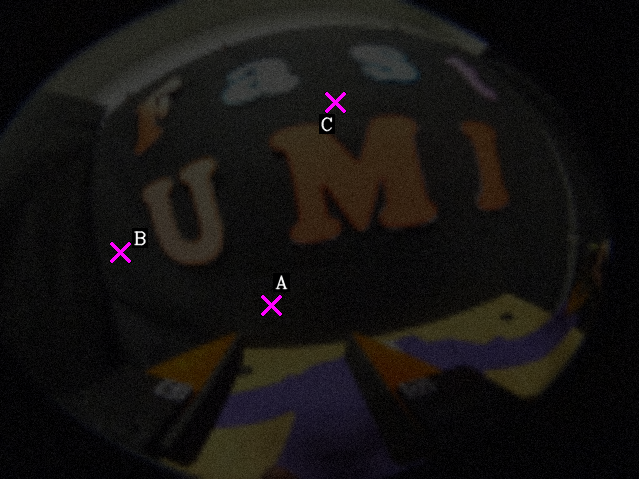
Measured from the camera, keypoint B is 550 millimeters away.
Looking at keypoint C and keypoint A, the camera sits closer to keypoint C.
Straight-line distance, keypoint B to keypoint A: 646 millimeters.
